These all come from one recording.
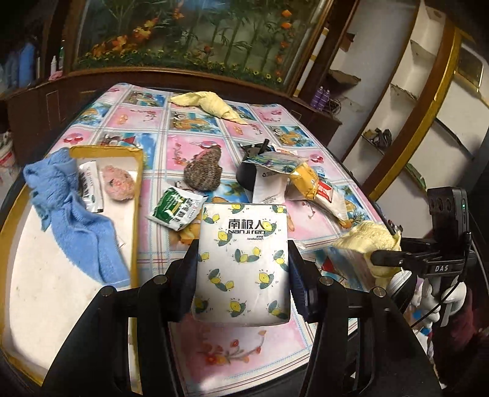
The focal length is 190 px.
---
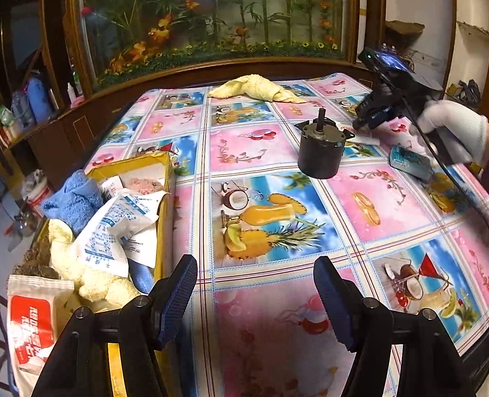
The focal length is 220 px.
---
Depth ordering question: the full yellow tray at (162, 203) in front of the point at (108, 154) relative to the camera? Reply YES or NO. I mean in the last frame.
YES
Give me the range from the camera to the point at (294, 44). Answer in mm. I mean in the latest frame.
1132 millimetres
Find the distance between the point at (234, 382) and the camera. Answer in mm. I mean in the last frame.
116 millimetres
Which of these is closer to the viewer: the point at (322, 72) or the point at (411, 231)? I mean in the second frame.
the point at (411, 231)
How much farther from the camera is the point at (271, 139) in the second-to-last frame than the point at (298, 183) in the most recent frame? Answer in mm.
240 millimetres
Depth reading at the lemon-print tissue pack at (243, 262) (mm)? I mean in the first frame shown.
99 millimetres
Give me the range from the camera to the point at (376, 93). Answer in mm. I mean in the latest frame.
236 millimetres
